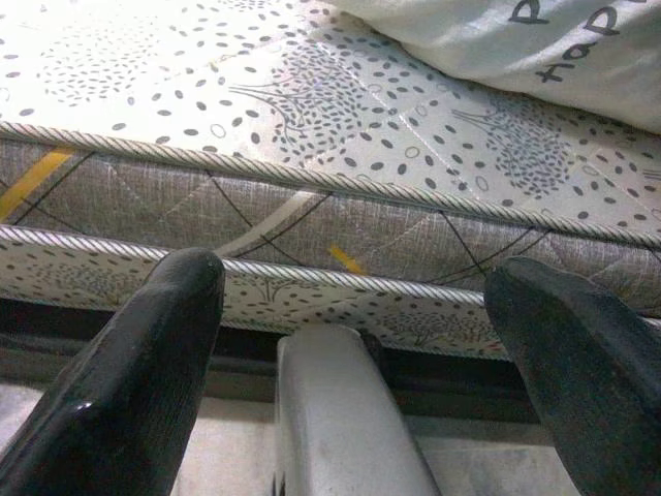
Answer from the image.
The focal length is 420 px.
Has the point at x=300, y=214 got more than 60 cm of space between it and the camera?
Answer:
no
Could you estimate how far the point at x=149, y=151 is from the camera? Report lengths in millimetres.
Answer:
It's about 240 mm away.
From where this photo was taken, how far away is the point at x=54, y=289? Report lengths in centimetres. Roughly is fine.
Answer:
Depth: 36 cm.
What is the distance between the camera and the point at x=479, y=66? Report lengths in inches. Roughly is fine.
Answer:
It's 12 in away.
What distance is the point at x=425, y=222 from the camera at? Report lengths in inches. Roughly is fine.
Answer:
I'd estimate 10 in.
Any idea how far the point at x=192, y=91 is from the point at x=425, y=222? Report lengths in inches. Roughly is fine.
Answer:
I get 7 in.
